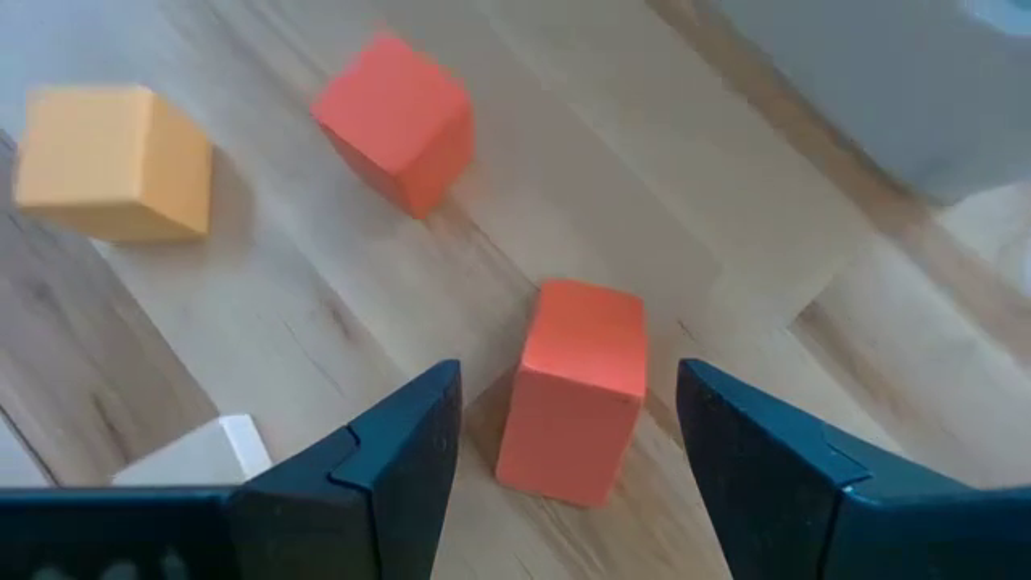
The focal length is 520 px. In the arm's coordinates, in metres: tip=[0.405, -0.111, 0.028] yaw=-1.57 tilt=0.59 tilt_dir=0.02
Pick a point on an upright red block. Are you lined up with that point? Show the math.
Upright red block: pixel (574, 395)
Where the gripper would land: (573, 383)
Offset right in the image ≈ 0.001 m
Offset up in the image ≈ -0.003 m
Image right, in the arm's axes = (cos(yaw), sin(yaw)) = (cos(-1.57), sin(-1.57)) = (0.001, -1.000)
Image up, in the arm's axes = (-sin(yaw), cos(yaw)) = (1.000, 0.001)
Move = offset right × image right + offset up × image up = 0.001 × (0.001, -1.000) + (-0.003) × (1.000, 0.001) = (-0.003, -0.001) m
Goal = tip + move = (0.405, -0.111) + (-0.003, -0.001) = (0.402, -0.112) m
Distance to move = √((-0.003)² + (-0.001)²) = 0.003 m
Lined up (within 0.02 m)? 0.003 < 0.02, so yes
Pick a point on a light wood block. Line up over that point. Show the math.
Light wood block: pixel (198, 451)
Where the gripper would land: (573, 383)
Offset right in the image ≈ -0.091 m
Offset up in the image ≈ -0.017 m
Image right, in the arm's axes = (cos(yaw), sin(yaw)) = (cos(-1.57), sin(-1.57)) = (0.001, -1.000)
Image up, in the arm's axes = (-sin(yaw), cos(yaw)) = (1.000, 0.001)
Move = offset right × image right + offset up × image up = -0.091 × (0.001, -1.000) + (-0.017) × (1.000, 0.001) = (-0.017, 0.091) m
Goal = tip + move = (0.405, -0.111) + (-0.017, 0.091) = (0.388, -0.020) m
Distance to move = √((-0.017)² + 0.091²) = 0.093 m
Lined up before the move (within 0.02 m)? 0.093 ≥ 0.02, so no
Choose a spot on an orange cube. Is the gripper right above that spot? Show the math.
Orange cube: pixel (111, 161)
Where the gripper would land: (573, 383)
Offset right in the image ≈ -0.110 m
Offset up in the image ≈ 0.051 m
Image right, in the arm's axes = (cos(yaw), sin(yaw)) = (cos(-1.57), sin(-1.57)) = (0.001, -1.000)
Image up, in the arm's axes = (-sin(yaw), cos(yaw)) = (1.000, 0.001)
Move = offset right × image right + offset up × image up = -0.110 × (0.001, -1.000) + 0.051 × (1.000, 0.001) = (0.051, 0.110) m
Goal = tip + move = (0.405, -0.111) + (0.051, 0.110) = (0.456, -0.001) m
Distance to move = √(0.051² + 0.110²) = 0.121 m
Lined up (within 0.02 m)? 0.121 ≥ 0.02, so no
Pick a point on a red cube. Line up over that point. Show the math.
Red cube: pixel (395, 118)
Where the gripper would land: (573, 383)
Offset right in the image ≈ -0.043 m
Offset up in the image ≈ 0.063 m
Image right, in the arm's axes = (cos(yaw), sin(yaw)) = (cos(-1.57), sin(-1.57)) = (0.001, -1.000)
Image up, in the arm's axes = (-sin(yaw), cos(yaw)) = (1.000, 0.001)
Move = offset right × image right + offset up × image up = -0.043 × (0.001, -1.000) + 0.063 × (1.000, 0.001) = (0.063, 0.043) m
Goal = tip + move = (0.405, -0.111) + (0.063, 0.043) = (0.468, -0.068) m
Distance to move = √(0.063² + 0.043²) = 0.076 m
Lined up before the move (within 0.02 m)? 0.076 ≥ 0.02, so no
